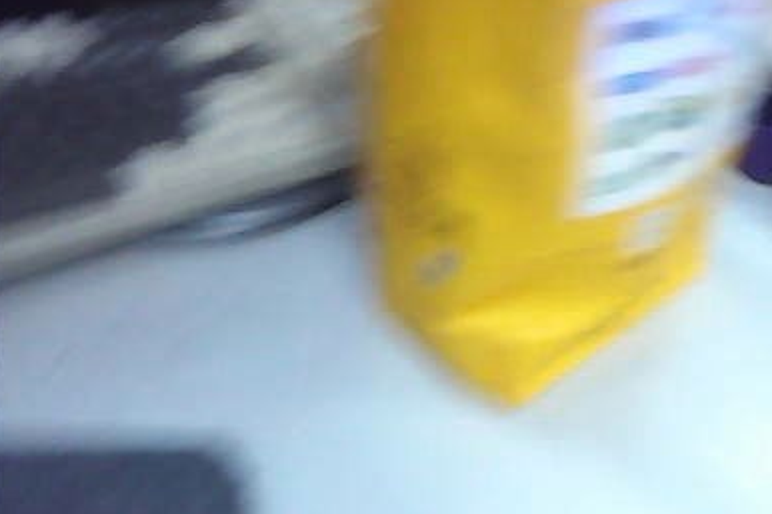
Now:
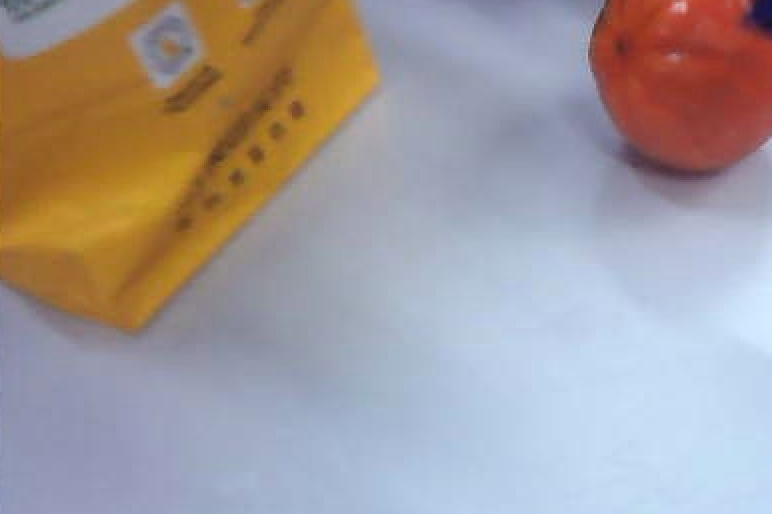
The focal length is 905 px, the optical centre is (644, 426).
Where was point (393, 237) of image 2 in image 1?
[703, 389]
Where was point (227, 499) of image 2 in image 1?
out of view
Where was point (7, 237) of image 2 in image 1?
[469, 321]
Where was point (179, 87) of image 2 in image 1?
[631, 254]
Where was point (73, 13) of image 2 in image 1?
[614, 196]
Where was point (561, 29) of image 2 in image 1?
out of view
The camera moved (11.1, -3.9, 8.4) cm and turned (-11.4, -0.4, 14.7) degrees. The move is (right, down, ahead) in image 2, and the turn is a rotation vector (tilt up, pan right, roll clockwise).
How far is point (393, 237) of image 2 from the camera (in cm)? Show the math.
Same point in image 1: (703, 389)
Lens distortion: small
With the camera's turn undone = (703, 389) rotated by (11.4, 0.4, -14.7) degrees = (676, 191)
Shift in x = 676 - 393 = 283 px
Pixels from centre = 676 - 644 = 32 px
Depth = (focal length * move right - pixels from centre * move ahead) / shift = (905 * 11.1 - 32 * 8.4) / 283 = (10045.5 - 268.8) / 283 = 9776.7 / 283 = 34.5 cm
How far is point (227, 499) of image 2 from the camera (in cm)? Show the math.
Same point in image 1: out of view, so can't triangulate
Depth ≈ 29.1 cm
